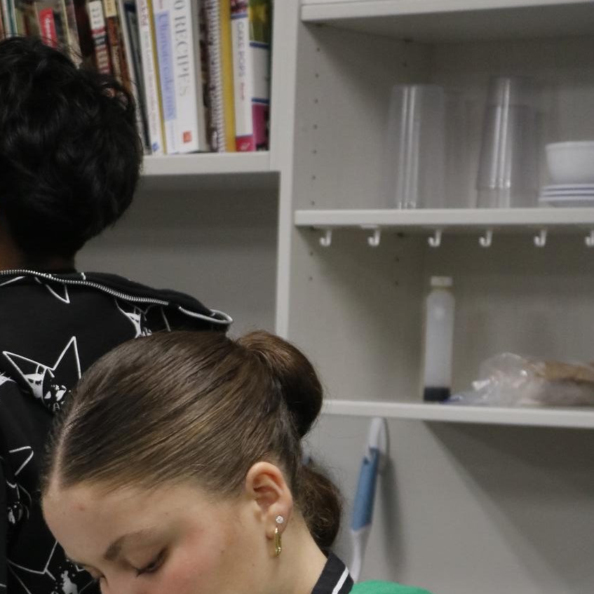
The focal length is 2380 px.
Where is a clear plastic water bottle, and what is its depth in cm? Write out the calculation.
Position in the image: (438, 341)
Endpoints: (435, 402), (441, 277)
Span in the image = sqrt((441 - 435)^2 + (402 - 277)^2) = 125 px
Actual span ≈ 15.3 cm
Distance = focal length * actual span / span in the image = 2380 * 15.3 / 125 = 291.3 cm
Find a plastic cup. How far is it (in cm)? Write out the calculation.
Position in the image: (508, 146)
Endpoints: (507, 207), (513, 76)
Span in the image = sqrt((513 - 507)^2 + (207 - 76)^2) = 131 px
Actual span ≈ 15.2 cm
Distance = focal length * actual span / span in the image = 2380 * 15.2 / 131 = 276.2 cm
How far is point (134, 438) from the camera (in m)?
1.79
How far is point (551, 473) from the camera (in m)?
2.98
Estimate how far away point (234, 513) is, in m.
1.81
